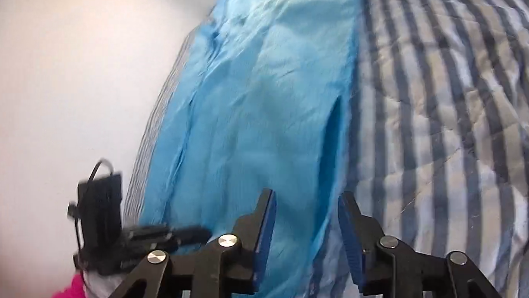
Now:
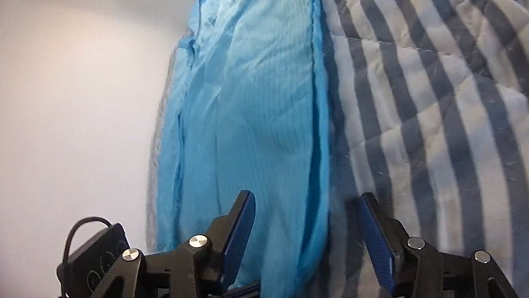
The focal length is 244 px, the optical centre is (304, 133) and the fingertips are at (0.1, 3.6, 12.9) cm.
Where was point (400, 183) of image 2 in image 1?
[393, 213]
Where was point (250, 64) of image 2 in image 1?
[278, 72]
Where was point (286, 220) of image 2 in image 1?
[292, 222]
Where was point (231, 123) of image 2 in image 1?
[253, 124]
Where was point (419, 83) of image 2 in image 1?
[423, 145]
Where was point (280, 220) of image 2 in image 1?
[287, 221]
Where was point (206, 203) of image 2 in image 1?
[212, 194]
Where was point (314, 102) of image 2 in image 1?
[336, 131]
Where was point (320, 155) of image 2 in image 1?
[333, 178]
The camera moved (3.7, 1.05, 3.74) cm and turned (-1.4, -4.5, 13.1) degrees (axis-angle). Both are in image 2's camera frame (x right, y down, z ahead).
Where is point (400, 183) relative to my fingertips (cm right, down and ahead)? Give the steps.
In image 1: (393, 213)
Lens distortion: too large to triangulate
Estimated depth ≈ 11.7 cm
Right of the camera ≈ 4.9 cm
Down from the camera ≈ 2.5 cm
From the fingertips = (right, down, depth) − fingertips = (4.9, 2.5, 11.7) − (0.1, 3.6, 12.9) = (4.8, -1.1, -1.2) cm
If I closed now, would that point be between the fingertips? maybe
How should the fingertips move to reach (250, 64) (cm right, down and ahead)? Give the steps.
In image 1: (278, 72)
Lens distortion: too large to triangulate
Estimated depth ≈ 24.1 cm
Right of the camera ≈ -5.6 cm
Down from the camera ≈ -7.1 cm
From the fingertips = (right, down, depth) − fingertips = (-5.6, -7.1, 24.1) − (0.1, 3.6, 12.9) = (-5.7, -10.7, 11.2) cm
If I closed now, would that point be between the fingertips? no
